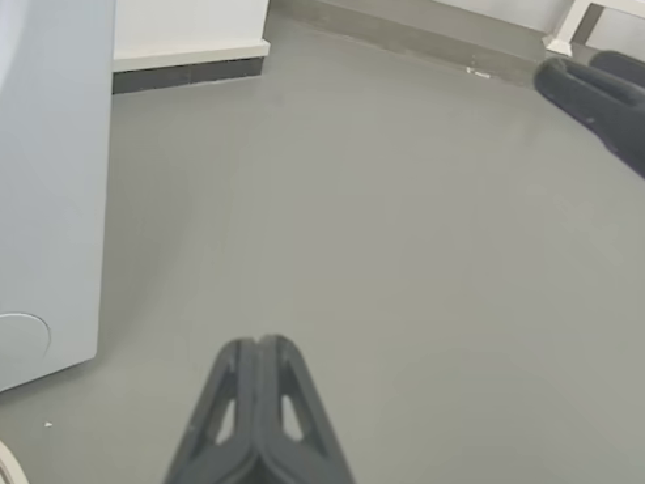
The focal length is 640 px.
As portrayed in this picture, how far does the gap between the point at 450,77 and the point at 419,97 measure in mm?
170

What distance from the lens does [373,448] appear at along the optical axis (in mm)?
721

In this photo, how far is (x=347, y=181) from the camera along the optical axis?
1135mm

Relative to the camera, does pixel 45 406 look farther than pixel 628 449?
No

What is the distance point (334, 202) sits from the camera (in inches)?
42.31

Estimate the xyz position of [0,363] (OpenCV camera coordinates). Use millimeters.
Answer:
(-321, 120, 611)

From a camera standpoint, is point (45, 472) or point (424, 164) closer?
point (45, 472)

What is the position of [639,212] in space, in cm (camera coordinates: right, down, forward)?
(62.6, -5.6, 131.2)

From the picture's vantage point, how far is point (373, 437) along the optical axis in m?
0.733

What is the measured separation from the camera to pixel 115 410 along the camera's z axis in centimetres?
67.0

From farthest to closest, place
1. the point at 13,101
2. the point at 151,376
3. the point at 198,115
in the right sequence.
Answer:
the point at 198,115, the point at 151,376, the point at 13,101

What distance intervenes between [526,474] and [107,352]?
514 millimetres

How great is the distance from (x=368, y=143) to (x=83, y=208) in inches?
30.57

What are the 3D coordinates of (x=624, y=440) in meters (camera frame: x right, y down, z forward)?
(0.393, 0.258, 0.827)

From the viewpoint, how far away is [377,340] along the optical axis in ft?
2.801

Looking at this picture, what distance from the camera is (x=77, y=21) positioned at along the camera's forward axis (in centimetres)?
45.5

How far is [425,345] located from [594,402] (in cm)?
24.1

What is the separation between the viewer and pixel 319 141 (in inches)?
47.61

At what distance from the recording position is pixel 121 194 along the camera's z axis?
37.33 inches

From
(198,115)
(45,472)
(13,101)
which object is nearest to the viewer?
(13,101)

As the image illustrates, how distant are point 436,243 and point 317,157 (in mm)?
269

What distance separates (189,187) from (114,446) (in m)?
0.470

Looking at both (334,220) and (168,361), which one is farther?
(334,220)
